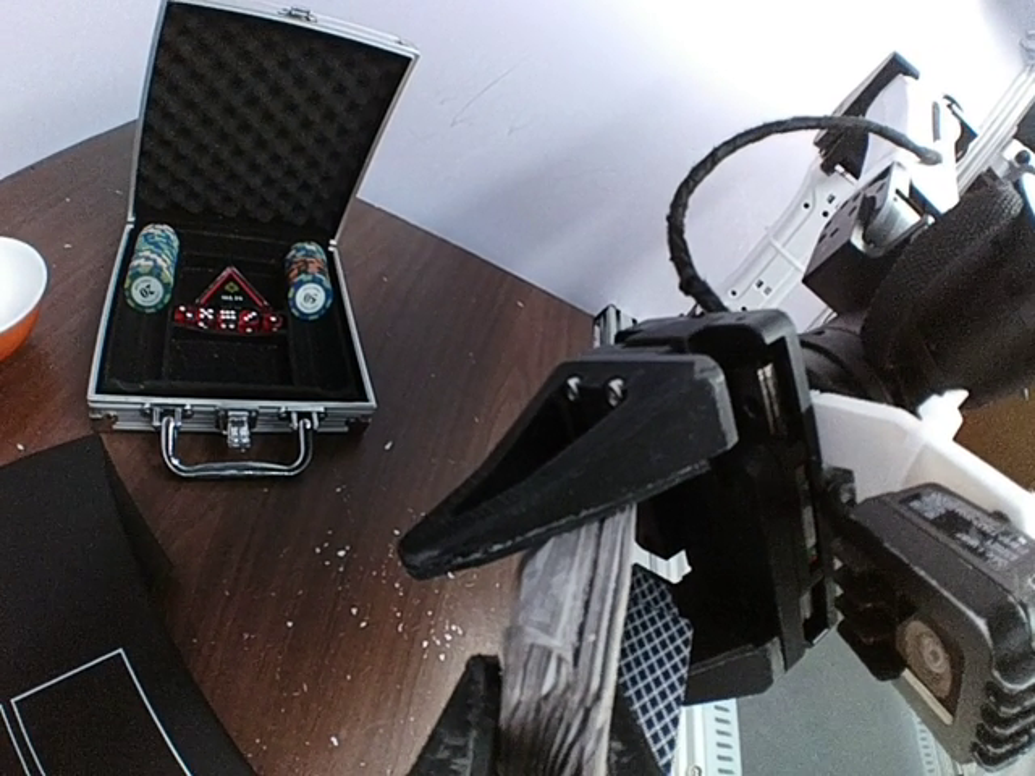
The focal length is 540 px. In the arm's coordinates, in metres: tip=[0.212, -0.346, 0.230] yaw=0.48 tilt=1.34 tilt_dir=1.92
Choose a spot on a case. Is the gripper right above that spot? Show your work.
Case: pixel (270, 101)
Going straight down, the gripper lands at: (537, 682)
Offset right in the image: about -0.216 m
Offset up in the image: about 0.383 m
Image right, in the arm's axes = (cos(yaw), sin(yaw)) = (cos(0.48), sin(0.48)) = (0.887, 0.462)
Image up, in the arm's axes = (-sin(yaw), cos(yaw)) = (-0.462, 0.887)
Move = offset right * image right + offset up * image up = -0.216 * (0.887, 0.462) + 0.383 * (-0.462, 0.887) = (-0.369, 0.240) m
Goal = tip + move = (0.212, -0.346) + (-0.369, 0.240) = (-0.157, -0.106) m
Length of the move = sqrt((-0.369)^2 + 0.240^2) = 0.440 m
Lined up (within 0.02 m)? 0.440 >= 0.02, so no
